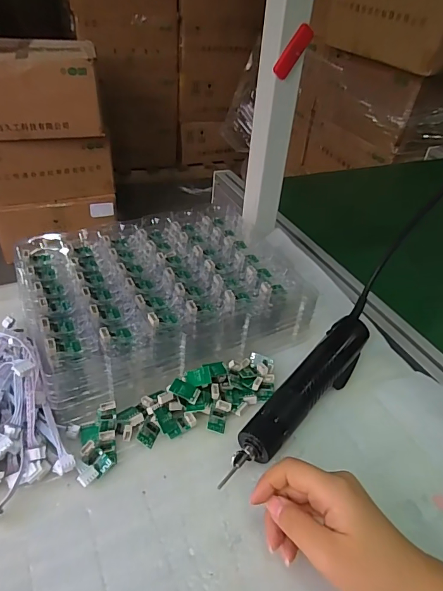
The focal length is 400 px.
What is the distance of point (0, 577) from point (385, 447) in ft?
1.035

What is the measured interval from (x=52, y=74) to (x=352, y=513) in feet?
5.942

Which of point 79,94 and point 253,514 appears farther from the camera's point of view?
point 79,94

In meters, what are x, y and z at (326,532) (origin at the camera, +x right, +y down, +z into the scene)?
(0.065, 0.146, 0.248)

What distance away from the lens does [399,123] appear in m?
1.536

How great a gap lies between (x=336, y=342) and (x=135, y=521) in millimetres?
249

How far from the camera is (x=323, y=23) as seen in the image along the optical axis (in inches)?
67.86

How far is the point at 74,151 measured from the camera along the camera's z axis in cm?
181.4

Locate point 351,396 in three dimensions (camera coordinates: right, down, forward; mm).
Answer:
(130, 101, 403)

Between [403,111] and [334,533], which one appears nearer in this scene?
[334,533]

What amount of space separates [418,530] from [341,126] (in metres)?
1.865

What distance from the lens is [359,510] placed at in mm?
248

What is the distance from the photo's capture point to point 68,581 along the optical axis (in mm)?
269

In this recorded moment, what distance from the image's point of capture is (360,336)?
17.20 inches

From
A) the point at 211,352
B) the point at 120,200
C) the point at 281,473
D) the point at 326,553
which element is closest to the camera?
the point at 326,553

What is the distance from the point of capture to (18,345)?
0.368m

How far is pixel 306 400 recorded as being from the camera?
364 millimetres

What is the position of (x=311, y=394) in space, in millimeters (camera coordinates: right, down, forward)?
(83, 91, 369)

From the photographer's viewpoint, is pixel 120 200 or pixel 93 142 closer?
pixel 93 142

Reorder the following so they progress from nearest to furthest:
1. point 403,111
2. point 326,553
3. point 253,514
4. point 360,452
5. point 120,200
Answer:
point 326,553 < point 253,514 < point 360,452 < point 403,111 < point 120,200

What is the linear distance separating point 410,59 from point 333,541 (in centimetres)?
163.6

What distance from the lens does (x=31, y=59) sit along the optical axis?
153.9 cm

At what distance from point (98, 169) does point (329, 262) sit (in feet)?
5.153
